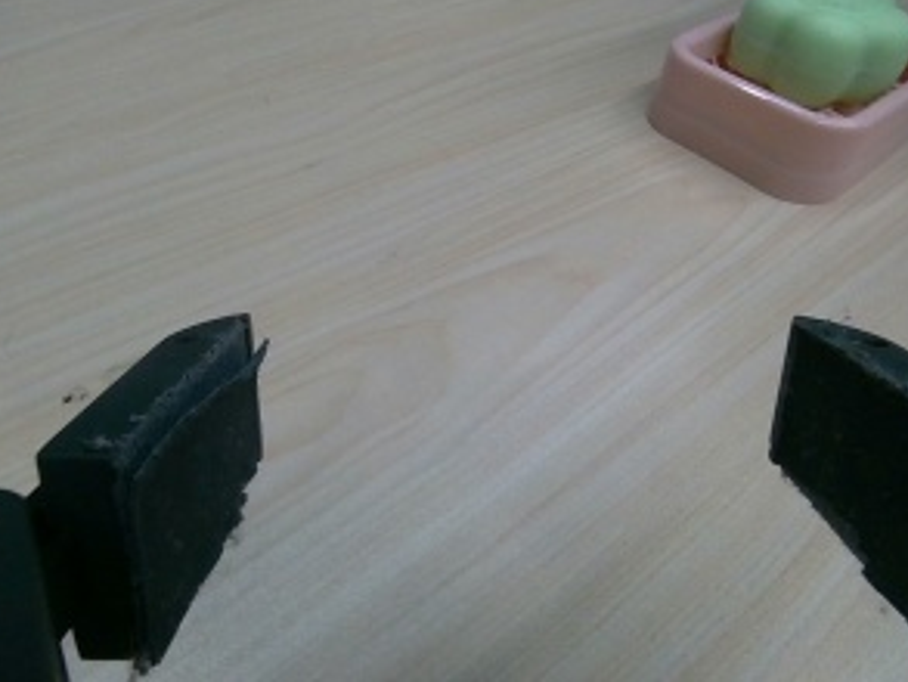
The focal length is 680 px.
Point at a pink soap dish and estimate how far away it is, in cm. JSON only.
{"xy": [804, 153], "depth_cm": 24.8}
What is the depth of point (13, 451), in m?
0.172
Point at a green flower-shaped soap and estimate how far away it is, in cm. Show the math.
Pixel: (822, 44)
Endpoints: (747, 4), (900, 72)
Apparent size = √((900 - 747)² + (72 - 4)²) = 167 px
Actual size ≈ 6.5 cm
Depth = focal length × actual size / apparent size = 680 × 6.5 / 167 = 26.5 cm
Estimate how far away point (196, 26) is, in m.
0.325
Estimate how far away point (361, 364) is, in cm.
19.8
